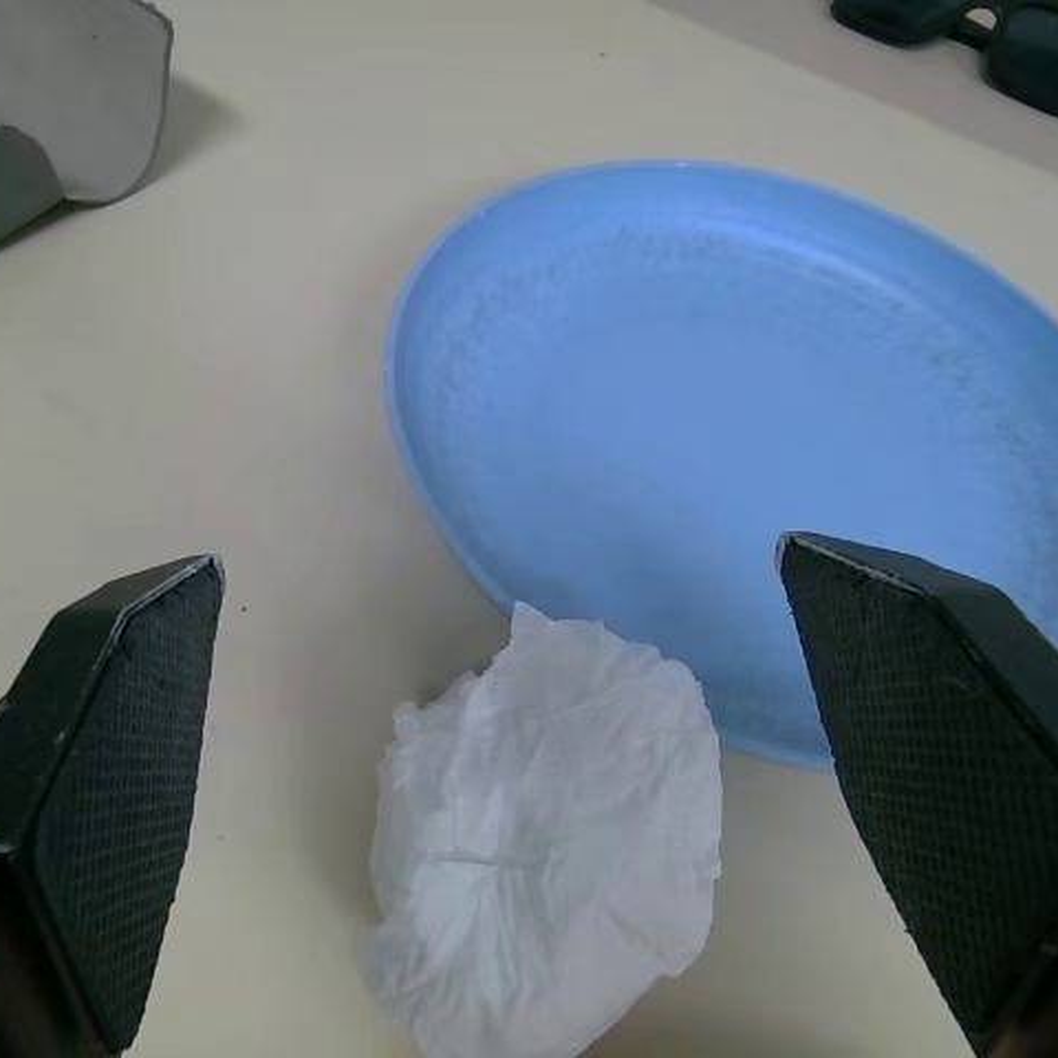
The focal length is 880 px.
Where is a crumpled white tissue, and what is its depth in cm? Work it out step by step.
Pixel: (543, 847)
Endpoints: (378, 820), (720, 854)
Size in the image = sqrt((720 - 378)^2 + (854 - 820)^2) = 344 px
Actual size ≈ 5.1 cm
Distance from the camera = focal length * actual size / size in the image = 880 * 5.1 / 344 = 13.0 cm
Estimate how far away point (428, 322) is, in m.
0.231
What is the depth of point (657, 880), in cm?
12.6
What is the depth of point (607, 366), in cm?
24.3
